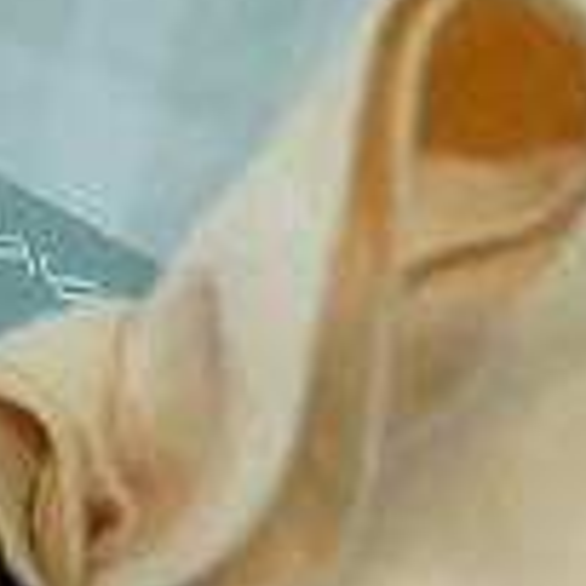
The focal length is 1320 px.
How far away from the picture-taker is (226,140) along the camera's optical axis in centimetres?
33.7

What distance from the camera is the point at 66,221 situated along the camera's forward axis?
375 mm

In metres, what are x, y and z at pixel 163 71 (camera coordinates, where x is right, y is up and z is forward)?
(-0.034, 0.059, 0.350)

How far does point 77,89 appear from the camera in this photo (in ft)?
1.221

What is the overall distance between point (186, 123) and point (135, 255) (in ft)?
0.129

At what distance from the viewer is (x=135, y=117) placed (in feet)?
1.173

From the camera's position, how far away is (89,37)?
368 mm

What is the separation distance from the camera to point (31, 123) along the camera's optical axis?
0.385 metres

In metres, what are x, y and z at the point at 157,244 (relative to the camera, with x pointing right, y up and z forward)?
(-0.036, 0.013, 0.353)

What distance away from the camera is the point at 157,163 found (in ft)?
1.158

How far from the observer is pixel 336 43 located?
0.314 m

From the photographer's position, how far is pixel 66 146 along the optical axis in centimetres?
37.5

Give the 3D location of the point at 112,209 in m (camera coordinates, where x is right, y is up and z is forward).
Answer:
(-0.050, 0.023, 0.364)

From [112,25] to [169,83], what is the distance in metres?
0.028

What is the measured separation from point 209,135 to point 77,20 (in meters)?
0.063

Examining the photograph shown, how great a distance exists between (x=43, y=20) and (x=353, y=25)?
113 mm
